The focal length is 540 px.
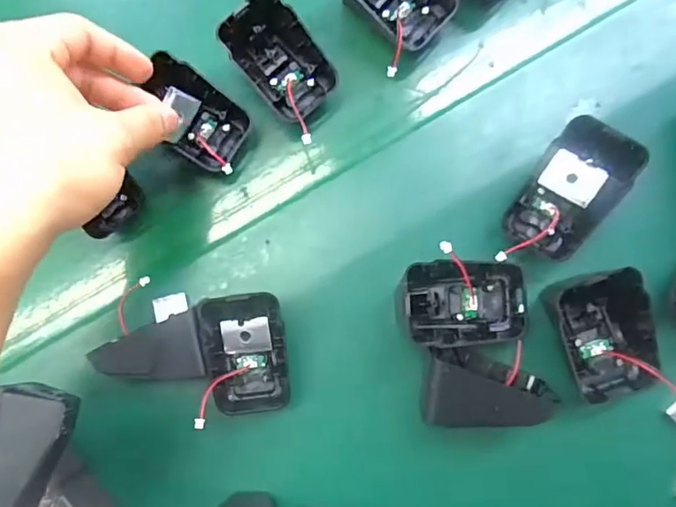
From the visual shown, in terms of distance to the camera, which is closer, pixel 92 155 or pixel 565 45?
pixel 92 155

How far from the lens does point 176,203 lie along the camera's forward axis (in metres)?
0.341

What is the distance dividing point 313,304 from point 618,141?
177 millimetres

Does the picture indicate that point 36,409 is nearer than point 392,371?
Yes

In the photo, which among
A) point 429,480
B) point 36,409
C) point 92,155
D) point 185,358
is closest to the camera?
point 36,409

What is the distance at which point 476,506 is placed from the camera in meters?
0.311

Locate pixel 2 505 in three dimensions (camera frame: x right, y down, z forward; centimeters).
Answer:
(-12.9, 9.7, 18.8)

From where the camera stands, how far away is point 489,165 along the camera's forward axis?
33.0cm

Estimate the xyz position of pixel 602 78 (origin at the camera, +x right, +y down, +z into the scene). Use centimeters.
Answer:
(15.0, -9.9, 33.3)

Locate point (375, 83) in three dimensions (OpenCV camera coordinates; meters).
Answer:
(0.022, -0.105, 0.346)

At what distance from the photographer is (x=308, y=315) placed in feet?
1.029

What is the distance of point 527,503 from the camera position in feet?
1.013

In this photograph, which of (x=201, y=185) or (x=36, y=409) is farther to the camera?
(x=201, y=185)

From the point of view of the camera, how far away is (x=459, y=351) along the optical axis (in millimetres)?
312

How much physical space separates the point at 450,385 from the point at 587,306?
0.297 ft

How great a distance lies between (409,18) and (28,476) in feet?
1.037

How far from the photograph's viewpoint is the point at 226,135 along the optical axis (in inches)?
13.04

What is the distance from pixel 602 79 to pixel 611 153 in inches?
2.62

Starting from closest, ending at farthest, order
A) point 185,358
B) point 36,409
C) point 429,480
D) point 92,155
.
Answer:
point 36,409 < point 92,155 < point 185,358 < point 429,480

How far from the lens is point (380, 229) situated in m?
0.322

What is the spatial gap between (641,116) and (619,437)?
0.598 feet

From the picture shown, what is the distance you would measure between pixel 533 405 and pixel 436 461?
2.83 inches

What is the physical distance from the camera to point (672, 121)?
0.331 metres
